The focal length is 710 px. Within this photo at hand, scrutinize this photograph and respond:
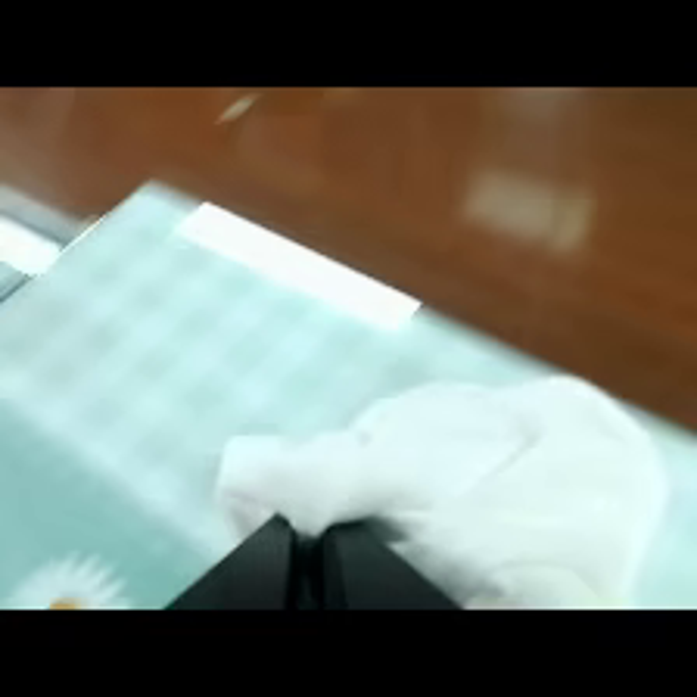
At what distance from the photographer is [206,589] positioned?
5.47 inches
